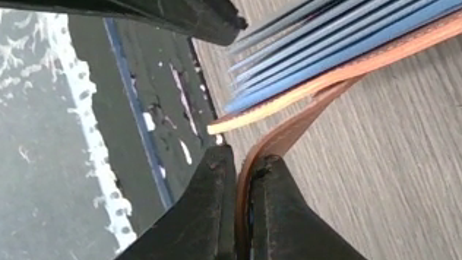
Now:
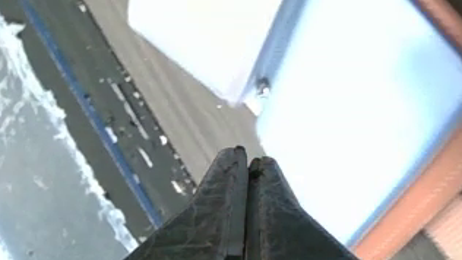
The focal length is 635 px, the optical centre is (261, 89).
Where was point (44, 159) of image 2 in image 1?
[42, 131]
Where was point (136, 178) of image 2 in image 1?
[163, 172]
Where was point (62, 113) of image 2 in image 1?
[92, 87]
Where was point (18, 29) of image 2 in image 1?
out of view
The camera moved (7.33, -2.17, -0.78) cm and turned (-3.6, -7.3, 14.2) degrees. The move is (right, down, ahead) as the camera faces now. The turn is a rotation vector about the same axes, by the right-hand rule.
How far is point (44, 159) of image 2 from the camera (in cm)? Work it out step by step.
Match in image 1: (42, 131)
Lens distortion: small
With the camera's turn undone = (42, 131) rotated by (3.6, 7.3, -14.2) degrees = (140, 131)
Disparity in x = 140 − 44 = 96 px
Pixels from centre = 140 − 261 = -121 px
Depth = (focal length × move right − pixels from centre × move ahead) ÷ disparity = (635 × 7.33 − (-121) × (-0.78)) ÷ 96 = (4654.55 − 94.38) ÷ 96 = 4560.17 ÷ 96 = 47.5 cm
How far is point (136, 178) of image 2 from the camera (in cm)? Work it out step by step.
Match in image 1: (163, 172)
Lens distortion: small
With the camera's turn undone = (163, 172) rotated by (3.6, 7.3, -14.2) degrees = (262, 143)
Disparity in x = 262 − 136 = 126 px
Pixels from centre = 262 − 261 = 1 px
Depth = (focal length × move right − pixels from centre × move ahead) ÷ disparity = (635 × 7.33 − 1 × (-0.78)) ÷ 126 = (4654.55 − (-0.78)) ÷ 126 = 4655.33 ÷ 126 = 36.9 cm
